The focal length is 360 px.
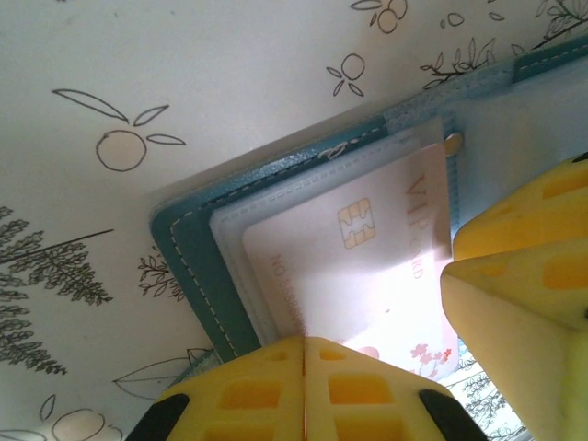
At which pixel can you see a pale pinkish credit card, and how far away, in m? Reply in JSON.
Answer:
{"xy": [367, 267], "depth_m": 0.092}

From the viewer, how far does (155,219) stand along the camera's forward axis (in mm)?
74

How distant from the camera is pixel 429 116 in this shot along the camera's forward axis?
3.47 inches

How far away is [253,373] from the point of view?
71 millimetres

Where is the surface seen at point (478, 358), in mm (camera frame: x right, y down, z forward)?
(40, 30, 77)

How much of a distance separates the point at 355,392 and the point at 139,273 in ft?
0.17

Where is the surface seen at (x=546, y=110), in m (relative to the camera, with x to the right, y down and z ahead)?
(0.063, -0.028, 0.089)

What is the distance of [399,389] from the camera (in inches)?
2.49

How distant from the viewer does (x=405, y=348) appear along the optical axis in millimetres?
110

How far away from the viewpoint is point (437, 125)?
0.09 meters

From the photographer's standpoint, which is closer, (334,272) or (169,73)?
(169,73)

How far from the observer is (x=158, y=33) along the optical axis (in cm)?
6.3

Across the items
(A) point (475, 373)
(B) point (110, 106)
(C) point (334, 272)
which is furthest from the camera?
(A) point (475, 373)

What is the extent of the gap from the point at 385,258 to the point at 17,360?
0.09 m

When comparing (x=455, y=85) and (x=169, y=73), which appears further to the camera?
(x=455, y=85)

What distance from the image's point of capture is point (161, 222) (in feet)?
0.24

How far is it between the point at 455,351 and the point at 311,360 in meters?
0.07

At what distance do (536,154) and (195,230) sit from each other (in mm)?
88
